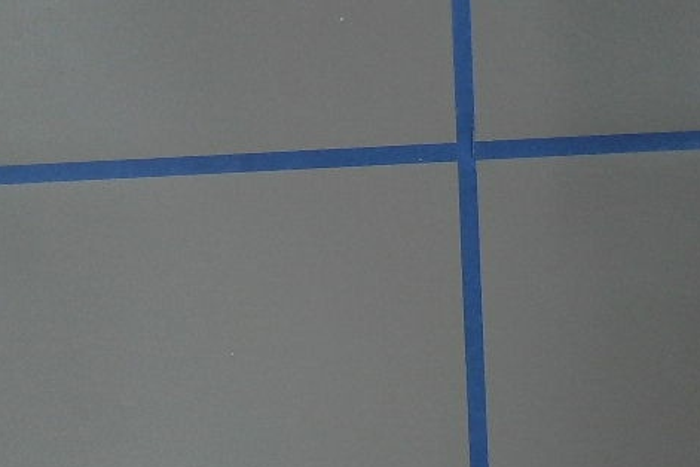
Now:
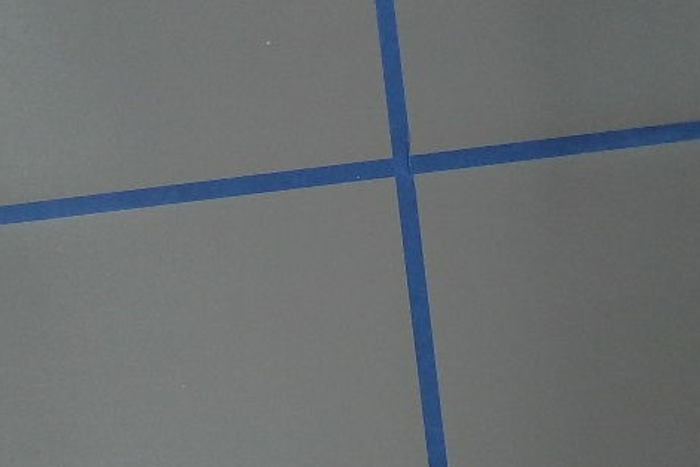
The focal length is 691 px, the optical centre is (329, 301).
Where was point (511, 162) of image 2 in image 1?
[574, 156]
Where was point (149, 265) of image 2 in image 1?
[206, 232]
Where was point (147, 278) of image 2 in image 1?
[204, 245]
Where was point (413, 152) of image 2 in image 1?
[478, 138]
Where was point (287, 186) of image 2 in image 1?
[349, 163]
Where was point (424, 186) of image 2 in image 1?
[485, 173]
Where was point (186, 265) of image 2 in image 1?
[243, 235]
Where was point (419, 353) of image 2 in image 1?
[468, 338]
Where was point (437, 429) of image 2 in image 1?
[480, 414]
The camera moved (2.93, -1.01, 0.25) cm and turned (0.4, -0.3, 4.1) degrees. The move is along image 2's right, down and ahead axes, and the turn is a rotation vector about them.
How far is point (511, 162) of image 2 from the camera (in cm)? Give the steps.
In image 1: (574, 156)
Lens distortion: small
Corrected for the turn = (574, 156) rotated by (-0.4, 0.3, -4.1) degrees = (567, 143)
Parallax in x = 567 − 511 = 56 px
Pixels from centre = 567 − 329 = 238 px
Depth = (focal length × move right − pixels from centre × move ahead) ÷ parallax = (691 × 2.93 − 238 × 0.25) ÷ 56 = (2024.63 − 59.5) ÷ 56 = 1965.13 ÷ 56 = 35.1 cm
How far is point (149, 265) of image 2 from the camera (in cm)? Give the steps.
In image 1: (206, 232)
Lens distortion: small
Corrected for the turn = (206, 232) rotated by (-0.4, 0.3, -4.1) degrees = (205, 246)
Parallax in x = 205 − 149 = 56 px
Pixels from centre = 205 − 329 = -124 px
Depth = (focal length × move right − pixels from centre × move ahead) ÷ parallax = (691 × 2.93 − (-124) × 0.25) ÷ 56 = (2024.63 − (-31)) ÷ 56 = 2055.63 ÷ 56 = 36.7 cm
